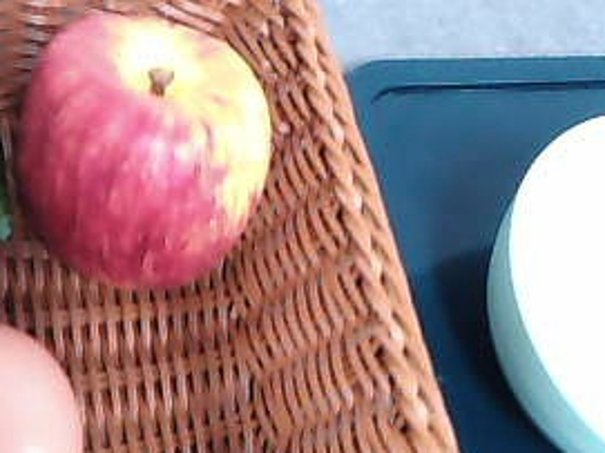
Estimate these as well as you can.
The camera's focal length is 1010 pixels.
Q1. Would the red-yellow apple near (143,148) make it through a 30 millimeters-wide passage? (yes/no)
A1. No

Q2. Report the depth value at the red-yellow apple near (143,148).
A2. 263 millimeters

